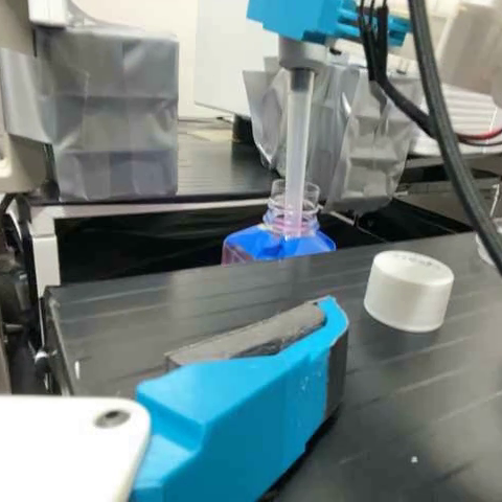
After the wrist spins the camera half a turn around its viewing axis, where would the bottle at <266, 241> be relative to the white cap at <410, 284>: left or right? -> right
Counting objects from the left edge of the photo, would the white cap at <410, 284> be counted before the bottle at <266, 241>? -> no
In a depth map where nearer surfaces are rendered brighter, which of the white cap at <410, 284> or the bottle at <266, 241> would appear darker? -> the bottle
